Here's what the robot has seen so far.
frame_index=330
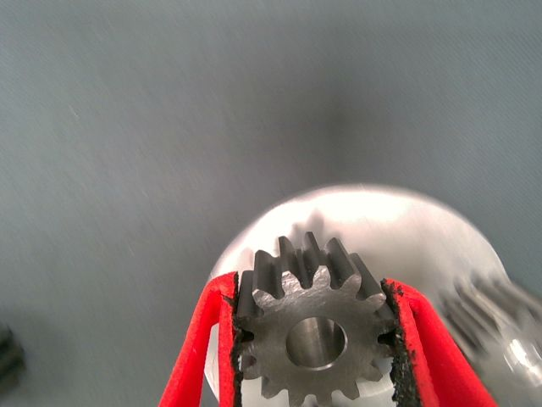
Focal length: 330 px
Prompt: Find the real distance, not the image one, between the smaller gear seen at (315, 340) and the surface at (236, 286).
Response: 2.5cm

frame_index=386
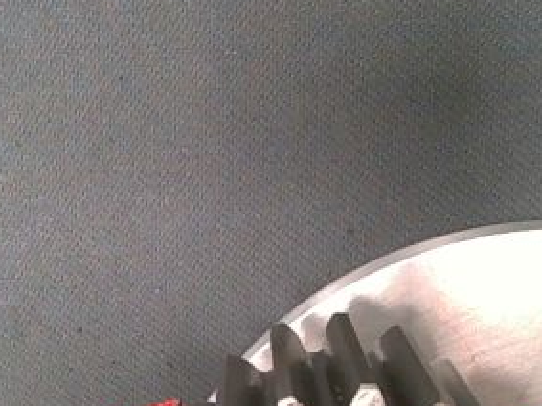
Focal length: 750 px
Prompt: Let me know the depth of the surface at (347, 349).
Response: 8.7cm

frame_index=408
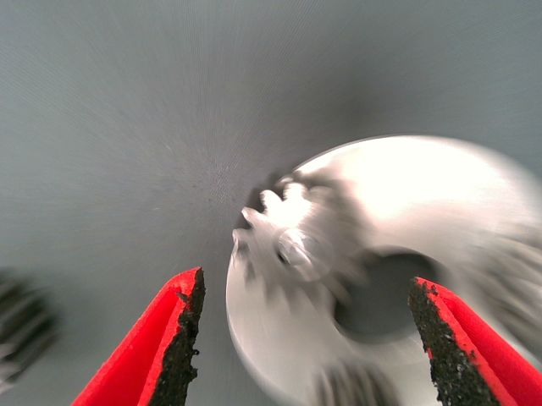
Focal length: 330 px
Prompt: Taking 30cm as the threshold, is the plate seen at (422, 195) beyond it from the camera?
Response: no

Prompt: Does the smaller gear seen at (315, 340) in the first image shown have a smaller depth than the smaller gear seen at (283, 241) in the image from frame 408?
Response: yes

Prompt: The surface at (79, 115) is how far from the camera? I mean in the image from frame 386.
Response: 12.6cm

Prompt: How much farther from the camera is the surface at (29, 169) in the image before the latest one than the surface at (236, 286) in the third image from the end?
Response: 4.0cm

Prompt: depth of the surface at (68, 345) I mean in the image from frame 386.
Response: 13.2cm

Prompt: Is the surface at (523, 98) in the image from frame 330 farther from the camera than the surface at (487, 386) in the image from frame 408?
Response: yes

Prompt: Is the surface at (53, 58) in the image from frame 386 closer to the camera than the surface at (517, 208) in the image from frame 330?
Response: yes

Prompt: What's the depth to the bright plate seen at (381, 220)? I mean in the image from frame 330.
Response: 13.8cm

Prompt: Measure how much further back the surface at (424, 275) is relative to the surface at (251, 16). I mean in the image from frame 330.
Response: 2.3cm

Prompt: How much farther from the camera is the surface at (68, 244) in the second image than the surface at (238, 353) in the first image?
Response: 5.1cm

